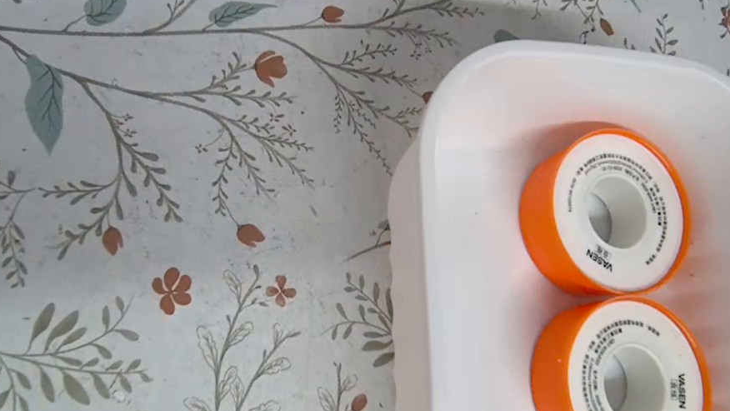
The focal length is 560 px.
(1) Is the orange roll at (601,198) most distant from the left or right edge of the photo?
A: left
B: right
Solution: A
(2) Which side of centre, right or left, is the only one the orange roll is absent from?
A: right
B: left
Solution: B
